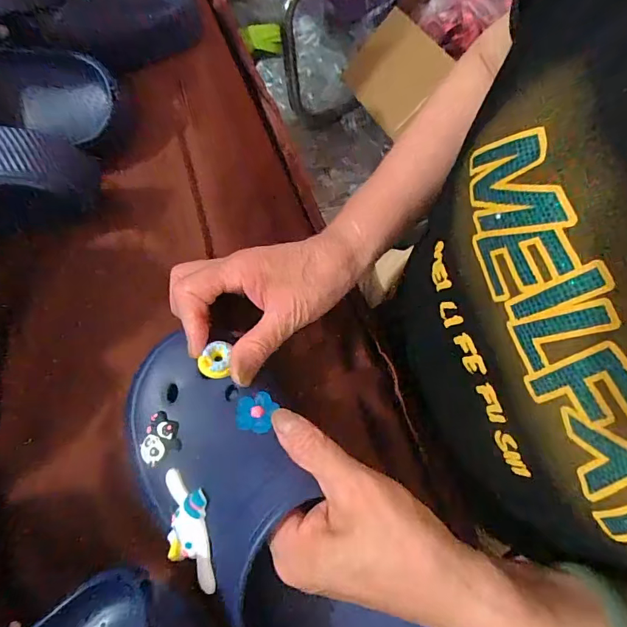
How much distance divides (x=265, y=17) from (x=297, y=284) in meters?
1.335

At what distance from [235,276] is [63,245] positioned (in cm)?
19.4

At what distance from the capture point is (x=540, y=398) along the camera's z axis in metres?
0.197

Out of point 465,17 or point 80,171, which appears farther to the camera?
point 465,17

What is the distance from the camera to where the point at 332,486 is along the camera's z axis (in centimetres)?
20.4

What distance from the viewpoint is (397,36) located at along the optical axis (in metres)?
0.999

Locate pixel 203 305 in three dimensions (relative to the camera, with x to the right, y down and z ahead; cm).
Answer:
(-6.7, -0.5, 27.0)

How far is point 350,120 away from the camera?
1.180 m

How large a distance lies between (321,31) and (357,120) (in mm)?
372

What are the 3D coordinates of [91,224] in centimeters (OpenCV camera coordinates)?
(-18.9, -7.5, 37.6)

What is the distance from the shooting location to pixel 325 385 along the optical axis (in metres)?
0.319

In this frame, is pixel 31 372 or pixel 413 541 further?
pixel 31 372

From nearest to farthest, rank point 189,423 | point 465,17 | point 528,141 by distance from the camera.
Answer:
1. point 528,141
2. point 189,423
3. point 465,17

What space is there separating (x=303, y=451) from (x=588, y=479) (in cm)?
12.5

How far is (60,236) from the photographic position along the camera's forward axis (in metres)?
0.372

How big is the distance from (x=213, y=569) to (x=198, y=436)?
0.069 metres

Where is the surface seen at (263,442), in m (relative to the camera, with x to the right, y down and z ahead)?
(-0.027, 0.069, 0.238)

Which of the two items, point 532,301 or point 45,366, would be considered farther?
point 45,366

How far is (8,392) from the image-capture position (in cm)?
32.7

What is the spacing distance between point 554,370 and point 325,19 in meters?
1.517

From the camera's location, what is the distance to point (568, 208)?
6.79 inches

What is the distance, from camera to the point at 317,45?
1.335 metres

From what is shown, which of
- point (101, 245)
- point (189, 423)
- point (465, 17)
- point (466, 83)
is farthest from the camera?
point (465, 17)
